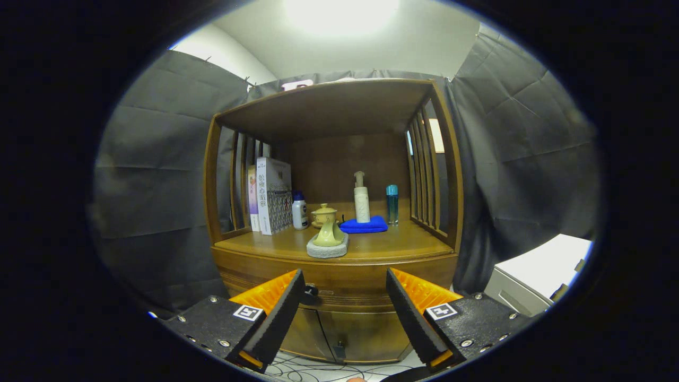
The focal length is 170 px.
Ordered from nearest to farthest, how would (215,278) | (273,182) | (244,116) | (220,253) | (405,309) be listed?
(405,309) → (220,253) → (244,116) → (273,182) → (215,278)

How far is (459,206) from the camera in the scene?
0.770ft

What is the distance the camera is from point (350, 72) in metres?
1.018

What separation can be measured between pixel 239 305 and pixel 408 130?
637 mm

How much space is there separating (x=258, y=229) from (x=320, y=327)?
369mm

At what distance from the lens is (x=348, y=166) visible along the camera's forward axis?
62.1 cm

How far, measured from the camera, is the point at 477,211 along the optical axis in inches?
33.86

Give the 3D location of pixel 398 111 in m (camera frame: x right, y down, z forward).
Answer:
(0.149, -0.269, 0.399)

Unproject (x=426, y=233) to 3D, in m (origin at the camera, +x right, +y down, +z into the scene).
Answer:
(0.205, 0.101, 0.386)

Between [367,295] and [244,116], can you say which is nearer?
[367,295]

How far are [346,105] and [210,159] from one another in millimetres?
370

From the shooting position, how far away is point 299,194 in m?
0.523

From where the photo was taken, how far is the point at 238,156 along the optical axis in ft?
1.459

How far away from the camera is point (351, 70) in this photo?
1017 mm

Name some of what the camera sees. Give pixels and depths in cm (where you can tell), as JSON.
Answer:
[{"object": "white box", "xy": [536, 276]}, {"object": "wooden cabinet", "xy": [334, 265], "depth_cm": 27.1}, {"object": "countertop stand books", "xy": [271, 195], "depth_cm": 46.8}, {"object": "small white bottle", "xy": [299, 211], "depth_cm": 51.5}, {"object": "small dark knob", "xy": [310, 291], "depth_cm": 26.0}, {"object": "teal bottle", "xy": [392, 204], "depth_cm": 51.5}]

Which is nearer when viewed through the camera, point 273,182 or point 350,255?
point 350,255

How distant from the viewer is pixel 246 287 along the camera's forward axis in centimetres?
30.1

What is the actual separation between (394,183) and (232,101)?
1321mm
